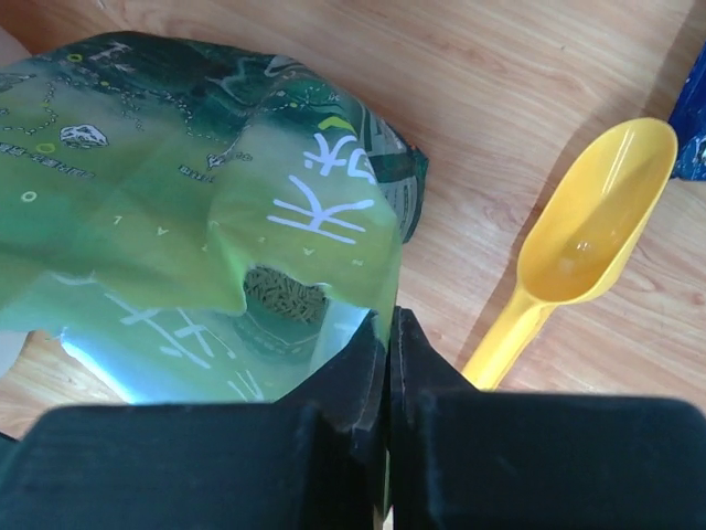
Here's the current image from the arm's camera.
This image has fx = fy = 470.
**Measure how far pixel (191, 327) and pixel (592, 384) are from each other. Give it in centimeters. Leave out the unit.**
30.5

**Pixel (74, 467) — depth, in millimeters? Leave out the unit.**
33

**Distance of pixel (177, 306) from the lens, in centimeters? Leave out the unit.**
13.8

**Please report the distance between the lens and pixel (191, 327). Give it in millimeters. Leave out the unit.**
139

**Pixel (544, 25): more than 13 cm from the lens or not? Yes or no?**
yes

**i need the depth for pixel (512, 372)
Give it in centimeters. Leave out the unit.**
34.4

